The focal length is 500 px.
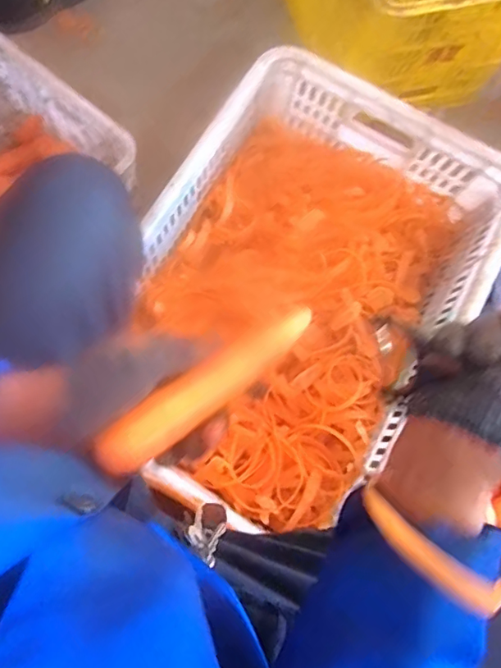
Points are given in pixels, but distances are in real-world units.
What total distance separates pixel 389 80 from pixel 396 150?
30.9 centimetres

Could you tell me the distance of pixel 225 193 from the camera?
0.784 meters

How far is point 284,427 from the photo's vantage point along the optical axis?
71.2 cm

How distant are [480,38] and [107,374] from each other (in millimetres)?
976

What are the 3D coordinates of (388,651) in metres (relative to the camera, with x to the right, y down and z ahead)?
(0.071, 0.166, 0.295)

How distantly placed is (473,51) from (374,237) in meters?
0.489

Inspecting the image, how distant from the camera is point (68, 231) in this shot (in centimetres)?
45.9

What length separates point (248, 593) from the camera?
1.423 feet

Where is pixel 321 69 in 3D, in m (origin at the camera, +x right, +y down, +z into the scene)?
(0.103, -0.391, 0.708)

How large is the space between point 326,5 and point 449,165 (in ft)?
1.529

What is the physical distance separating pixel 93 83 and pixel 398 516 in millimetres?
1030

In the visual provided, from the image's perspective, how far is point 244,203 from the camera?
784 millimetres

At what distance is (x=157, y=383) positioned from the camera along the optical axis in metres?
0.354

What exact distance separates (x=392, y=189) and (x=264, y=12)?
613 mm

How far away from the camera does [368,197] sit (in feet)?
2.535

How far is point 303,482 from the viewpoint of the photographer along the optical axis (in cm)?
68.7

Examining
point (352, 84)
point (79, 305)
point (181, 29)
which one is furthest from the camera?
point (181, 29)

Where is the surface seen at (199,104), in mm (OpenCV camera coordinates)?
(-111, -501, 1033)

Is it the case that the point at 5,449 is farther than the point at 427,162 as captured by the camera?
No

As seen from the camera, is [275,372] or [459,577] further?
[275,372]

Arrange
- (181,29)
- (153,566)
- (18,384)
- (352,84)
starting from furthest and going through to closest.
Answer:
(181,29) → (352,84) → (18,384) → (153,566)

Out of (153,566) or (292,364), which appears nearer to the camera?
(153,566)

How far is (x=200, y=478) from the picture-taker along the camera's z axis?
0.672m
